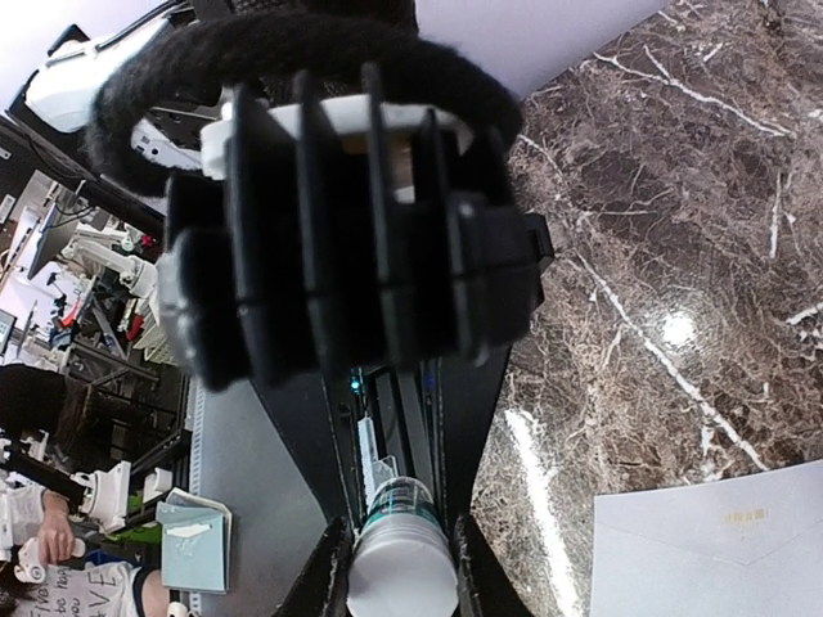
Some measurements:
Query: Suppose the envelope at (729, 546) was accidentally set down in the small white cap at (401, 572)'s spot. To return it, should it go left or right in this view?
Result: right
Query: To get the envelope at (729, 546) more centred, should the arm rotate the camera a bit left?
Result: no
